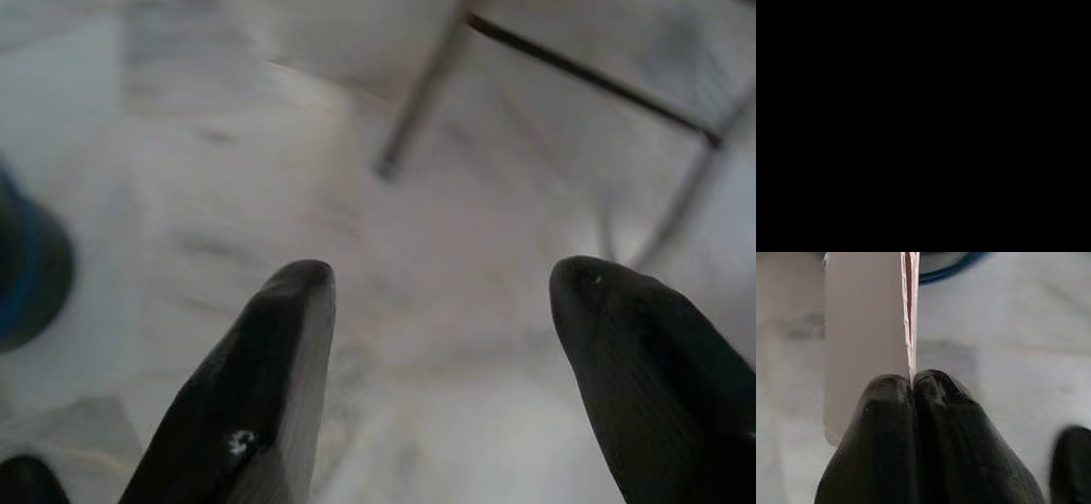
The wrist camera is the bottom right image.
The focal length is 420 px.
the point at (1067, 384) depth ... 25.9 in
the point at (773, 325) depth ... 24.9 in
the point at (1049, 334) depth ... 25.8 in
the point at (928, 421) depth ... 3.0 in
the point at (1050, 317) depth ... 25.8 in
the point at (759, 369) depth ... 24.8 in
